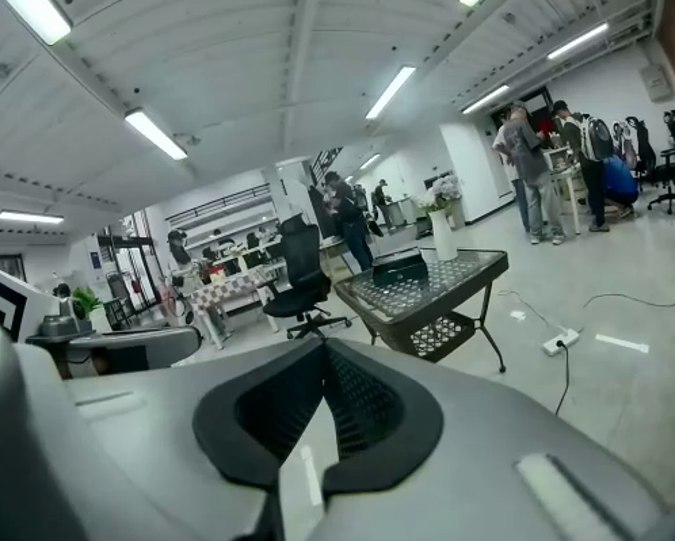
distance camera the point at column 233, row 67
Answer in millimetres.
Depth: 1338 millimetres.
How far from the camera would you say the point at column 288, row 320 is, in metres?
Close to 2.536 metres.
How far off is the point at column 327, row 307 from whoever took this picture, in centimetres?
About 260.4 centimetres.
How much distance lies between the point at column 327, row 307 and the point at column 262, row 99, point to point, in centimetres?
About 291.3 centimetres apart.
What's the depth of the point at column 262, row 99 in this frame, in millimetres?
It's 2063 millimetres away.
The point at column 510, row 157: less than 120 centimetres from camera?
no
